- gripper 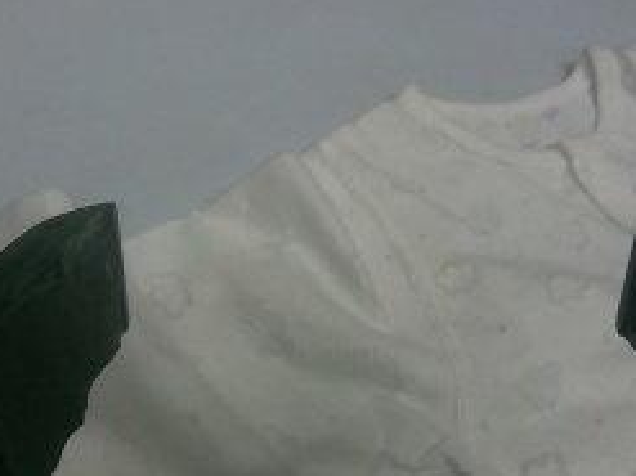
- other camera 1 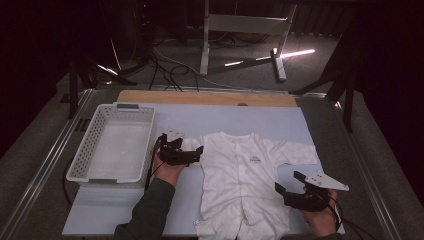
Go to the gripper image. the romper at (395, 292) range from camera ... 19 cm
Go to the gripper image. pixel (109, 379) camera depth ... 15 cm
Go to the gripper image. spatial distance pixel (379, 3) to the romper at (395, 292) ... 18 cm
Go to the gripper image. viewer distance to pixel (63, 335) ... 7 cm
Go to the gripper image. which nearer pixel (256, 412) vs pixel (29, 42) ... pixel (256, 412)
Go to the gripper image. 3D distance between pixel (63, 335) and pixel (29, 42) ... 20 cm
